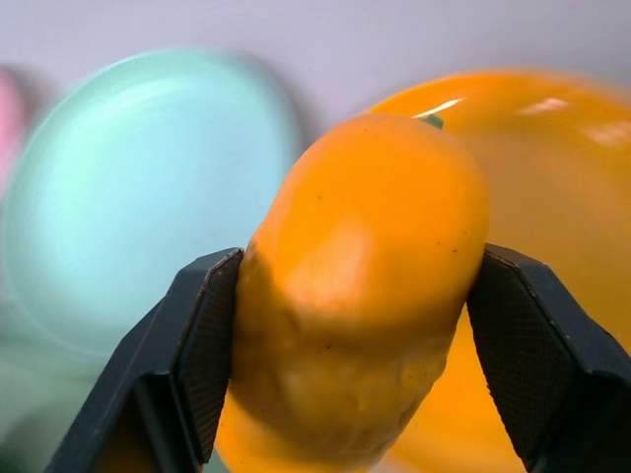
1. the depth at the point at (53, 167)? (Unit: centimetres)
Roughly 26.2 cm
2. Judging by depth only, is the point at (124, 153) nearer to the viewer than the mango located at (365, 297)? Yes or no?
No
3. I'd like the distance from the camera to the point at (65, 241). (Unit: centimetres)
Roughly 24.5 cm
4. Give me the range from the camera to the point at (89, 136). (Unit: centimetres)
Roughly 26.6 cm
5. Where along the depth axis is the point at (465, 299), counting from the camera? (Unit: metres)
Roughly 0.085 m
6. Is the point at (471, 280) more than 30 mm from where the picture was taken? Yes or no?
Yes
